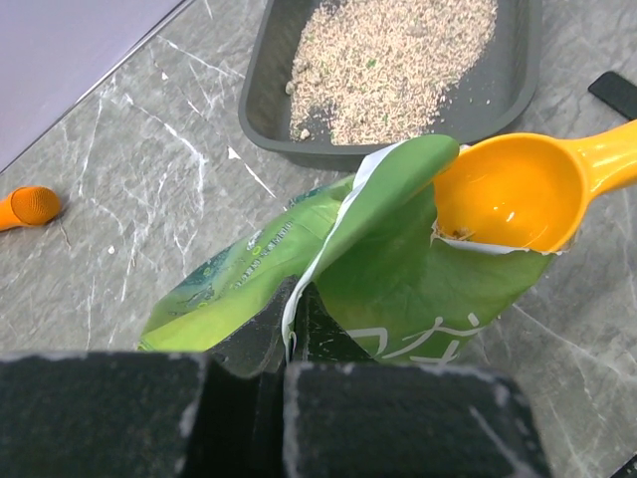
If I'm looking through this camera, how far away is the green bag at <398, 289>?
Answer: ~6.4 in
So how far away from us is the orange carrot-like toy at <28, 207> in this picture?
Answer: ~18.3 in
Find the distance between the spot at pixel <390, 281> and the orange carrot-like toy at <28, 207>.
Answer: ~19.2 in
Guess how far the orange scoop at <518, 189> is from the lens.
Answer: ~7.4 in
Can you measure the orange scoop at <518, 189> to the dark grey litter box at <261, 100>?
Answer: ~11.2 in
